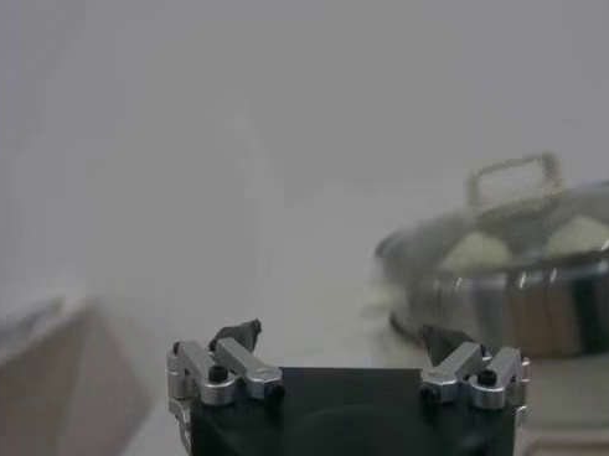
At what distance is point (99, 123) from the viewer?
1.802ft

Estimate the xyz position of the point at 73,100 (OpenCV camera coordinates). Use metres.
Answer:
(-0.302, -0.167, 0.549)

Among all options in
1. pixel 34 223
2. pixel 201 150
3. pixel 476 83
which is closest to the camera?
pixel 476 83

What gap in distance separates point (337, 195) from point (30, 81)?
431mm

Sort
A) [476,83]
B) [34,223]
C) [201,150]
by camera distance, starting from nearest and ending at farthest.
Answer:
[476,83], [201,150], [34,223]

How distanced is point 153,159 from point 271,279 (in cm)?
22.2

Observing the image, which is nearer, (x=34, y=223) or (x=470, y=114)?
(x=470, y=114)

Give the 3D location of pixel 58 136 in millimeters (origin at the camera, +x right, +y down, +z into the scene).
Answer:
(-328, -122, 560)

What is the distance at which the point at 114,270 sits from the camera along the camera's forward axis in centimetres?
57.8

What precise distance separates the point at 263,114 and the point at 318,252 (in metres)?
0.188

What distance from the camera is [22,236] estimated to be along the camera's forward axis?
588 millimetres

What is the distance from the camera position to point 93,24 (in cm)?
52.8

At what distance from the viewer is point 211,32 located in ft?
1.673

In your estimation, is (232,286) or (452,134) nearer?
(452,134)

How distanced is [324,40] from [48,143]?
1.282 feet

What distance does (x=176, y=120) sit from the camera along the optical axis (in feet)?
1.754

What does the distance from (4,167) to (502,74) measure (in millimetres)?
660

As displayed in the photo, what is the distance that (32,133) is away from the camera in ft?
1.848

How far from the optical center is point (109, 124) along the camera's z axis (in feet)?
1.797

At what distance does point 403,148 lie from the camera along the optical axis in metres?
0.496

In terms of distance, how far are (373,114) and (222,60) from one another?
20.1 cm

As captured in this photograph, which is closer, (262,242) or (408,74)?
(408,74)

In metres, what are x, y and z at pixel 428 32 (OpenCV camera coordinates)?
(0.146, -0.230, 0.472)
